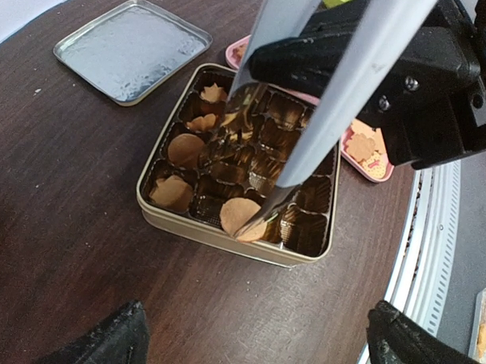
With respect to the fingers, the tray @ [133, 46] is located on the left.
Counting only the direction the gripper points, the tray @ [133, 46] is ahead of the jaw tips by 32.0 centimeters.
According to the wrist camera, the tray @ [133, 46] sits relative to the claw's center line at 12.8 centimeters up.
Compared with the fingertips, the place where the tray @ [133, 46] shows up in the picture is higher.
